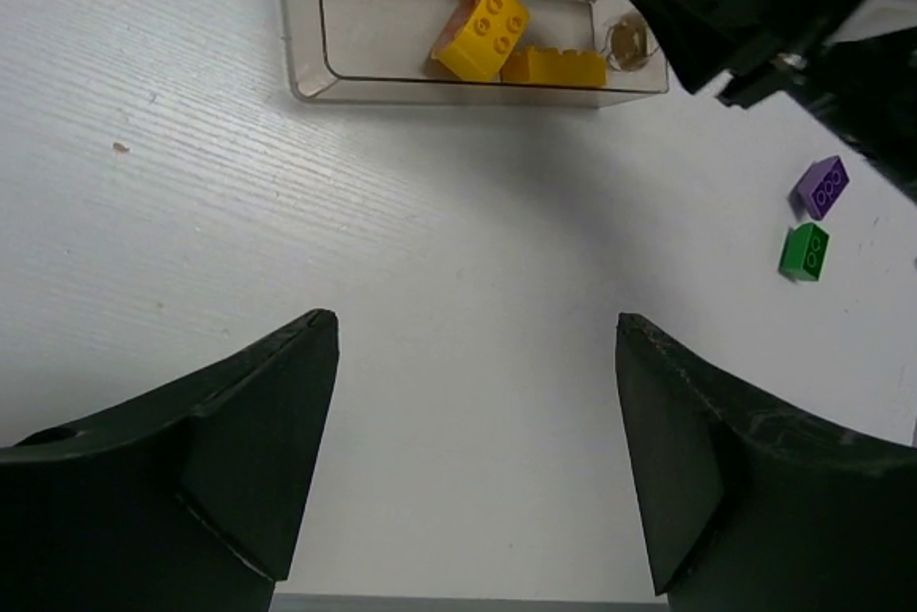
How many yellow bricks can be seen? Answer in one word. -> Two
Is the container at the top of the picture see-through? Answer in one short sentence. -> Yes, the container is see-through.
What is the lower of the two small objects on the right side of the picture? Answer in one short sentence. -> It is a small green toy brick.
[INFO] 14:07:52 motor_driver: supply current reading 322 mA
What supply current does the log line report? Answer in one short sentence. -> The log line reports a supply current of 322 mA.
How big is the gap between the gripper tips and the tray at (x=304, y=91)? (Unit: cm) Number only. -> 24.4
